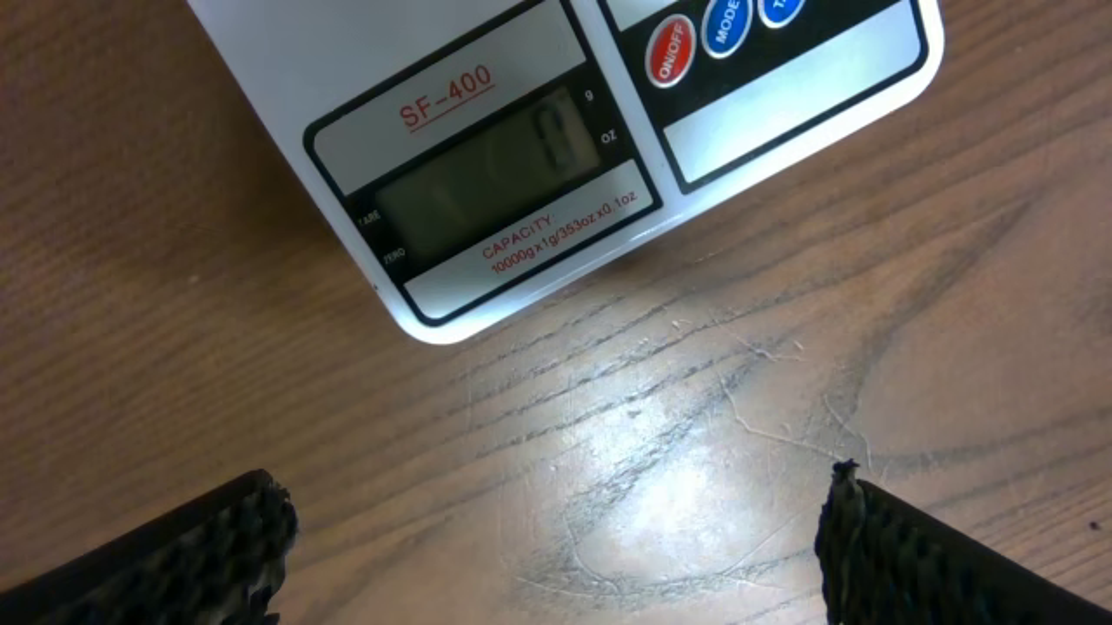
Distance of the scale from the lens, in inches? Just the number. 5.2
The display at (x=464, y=193) — how long is it, in inches? Just the number. 2.0
open gripper how much for the display at (x=464, y=193), in inches? Just the number. 0.8
distance the display at (x=464, y=193) and the scale at (x=508, y=132)
Report lengths in inches. Just the number. 0.7
The display at (x=464, y=193) — depth, in inches? Just the number. 5.3
